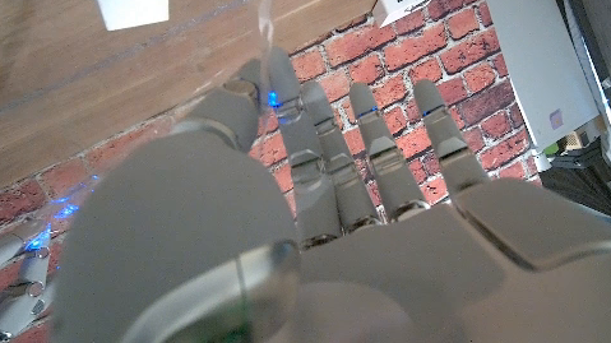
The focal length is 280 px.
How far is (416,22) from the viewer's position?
706 mm

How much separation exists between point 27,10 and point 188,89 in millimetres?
347

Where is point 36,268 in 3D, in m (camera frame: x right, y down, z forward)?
(-0.262, 0.087, 0.311)

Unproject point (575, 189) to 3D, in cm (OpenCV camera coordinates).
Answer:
(169.0, 10.4, 161.8)

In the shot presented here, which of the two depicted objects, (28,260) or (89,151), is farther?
(89,151)

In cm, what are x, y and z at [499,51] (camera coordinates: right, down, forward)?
(53.8, -30.5, 72.8)

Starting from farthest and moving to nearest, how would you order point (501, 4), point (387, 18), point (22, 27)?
1. point (501, 4)
2. point (387, 18)
3. point (22, 27)

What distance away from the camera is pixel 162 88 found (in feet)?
1.866

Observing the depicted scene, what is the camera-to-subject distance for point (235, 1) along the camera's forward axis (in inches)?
16.09

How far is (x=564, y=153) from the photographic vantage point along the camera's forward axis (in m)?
1.475

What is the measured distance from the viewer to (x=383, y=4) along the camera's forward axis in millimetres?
619

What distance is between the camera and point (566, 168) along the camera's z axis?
1.553 meters

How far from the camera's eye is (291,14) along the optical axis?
51.8cm

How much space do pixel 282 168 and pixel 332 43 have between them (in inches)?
12.26

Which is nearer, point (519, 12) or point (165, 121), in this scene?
point (165, 121)

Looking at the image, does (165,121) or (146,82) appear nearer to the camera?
(146,82)

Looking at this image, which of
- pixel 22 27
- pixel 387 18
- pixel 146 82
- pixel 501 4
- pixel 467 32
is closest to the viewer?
pixel 22 27

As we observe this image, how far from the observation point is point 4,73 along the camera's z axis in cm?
34.9

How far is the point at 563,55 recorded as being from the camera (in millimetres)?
1402

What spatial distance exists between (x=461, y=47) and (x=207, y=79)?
644mm

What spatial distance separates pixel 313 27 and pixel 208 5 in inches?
11.02

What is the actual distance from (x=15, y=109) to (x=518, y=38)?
187.9 cm

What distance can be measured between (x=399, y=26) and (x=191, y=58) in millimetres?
509
